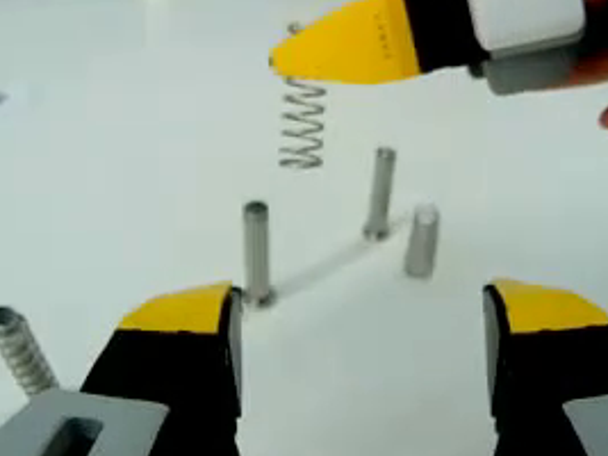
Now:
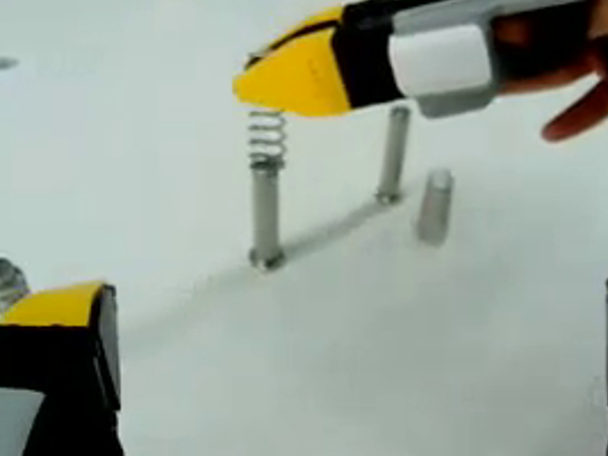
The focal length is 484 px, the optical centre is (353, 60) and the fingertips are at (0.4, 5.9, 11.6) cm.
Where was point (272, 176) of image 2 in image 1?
[262, 219]
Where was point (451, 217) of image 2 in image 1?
[437, 250]
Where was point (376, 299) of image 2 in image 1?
[367, 335]
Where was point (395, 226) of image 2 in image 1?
[383, 262]
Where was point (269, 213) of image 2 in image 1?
[260, 253]
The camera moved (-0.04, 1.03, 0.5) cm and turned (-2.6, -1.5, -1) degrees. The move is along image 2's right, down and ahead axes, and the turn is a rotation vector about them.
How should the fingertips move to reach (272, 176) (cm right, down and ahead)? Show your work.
Match in image 1: (262, 219)
Lens distortion: too large to triangulate
Depth by eye ~ 19.7 cm
Right of the camera ~ -3.4 cm
Down from the camera ~ 4.9 cm
From the fingertips = (right, down, depth) - fingertips = (-3.4, 4.9, 19.7) - (0.4, 5.9, 11.6) = (-3.8, -1.0, 8.1) cm
Is that point where the fingertips would close? no
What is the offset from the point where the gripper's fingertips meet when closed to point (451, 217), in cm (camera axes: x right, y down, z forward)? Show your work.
Match in image 1: (437, 250)
Lens distortion: too large to triangulate
Depth by eye ~ 26.4 cm
Right of the camera ~ 5.6 cm
Down from the camera ~ 9.0 cm
From the fingertips = (right, down, depth) - fingertips = (5.6, 9.0, 26.4) - (0.4, 5.9, 11.6) = (5.2, 3.1, 14.8) cm
Is that point where the fingertips would close? no
